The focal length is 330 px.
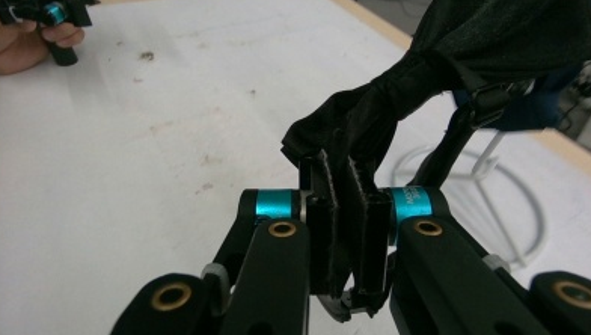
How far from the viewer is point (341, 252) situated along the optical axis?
0.307 ft

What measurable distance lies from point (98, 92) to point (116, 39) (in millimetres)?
122

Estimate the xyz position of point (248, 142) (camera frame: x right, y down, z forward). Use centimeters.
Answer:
(-4.8, -2.5, 33.0)

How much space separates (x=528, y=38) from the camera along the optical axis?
79 millimetres

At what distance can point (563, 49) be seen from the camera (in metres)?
0.078

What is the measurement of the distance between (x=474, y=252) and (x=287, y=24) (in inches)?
20.26

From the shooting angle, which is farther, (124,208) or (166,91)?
(166,91)

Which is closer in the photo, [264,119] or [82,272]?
[82,272]

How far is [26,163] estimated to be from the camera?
293mm

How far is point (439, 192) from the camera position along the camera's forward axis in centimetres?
8.5

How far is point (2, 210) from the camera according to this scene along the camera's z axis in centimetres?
26.1

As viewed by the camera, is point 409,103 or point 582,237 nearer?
point 409,103

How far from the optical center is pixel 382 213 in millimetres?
80

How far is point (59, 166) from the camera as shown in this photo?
0.965 feet

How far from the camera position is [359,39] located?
0.493 metres

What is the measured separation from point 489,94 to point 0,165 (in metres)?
0.374

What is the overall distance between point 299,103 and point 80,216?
239 millimetres

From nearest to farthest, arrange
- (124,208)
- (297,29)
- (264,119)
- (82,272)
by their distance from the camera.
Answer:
(82,272), (124,208), (264,119), (297,29)

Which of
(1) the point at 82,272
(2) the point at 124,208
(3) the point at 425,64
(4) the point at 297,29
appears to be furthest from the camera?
(4) the point at 297,29

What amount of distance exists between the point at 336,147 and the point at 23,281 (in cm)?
25.1

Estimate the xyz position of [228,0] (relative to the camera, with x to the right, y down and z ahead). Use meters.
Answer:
(-0.115, -0.286, 0.558)

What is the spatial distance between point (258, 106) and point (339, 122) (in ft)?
0.921

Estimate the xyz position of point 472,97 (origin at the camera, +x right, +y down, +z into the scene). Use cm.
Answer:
(4.5, -1.8, 8.2)
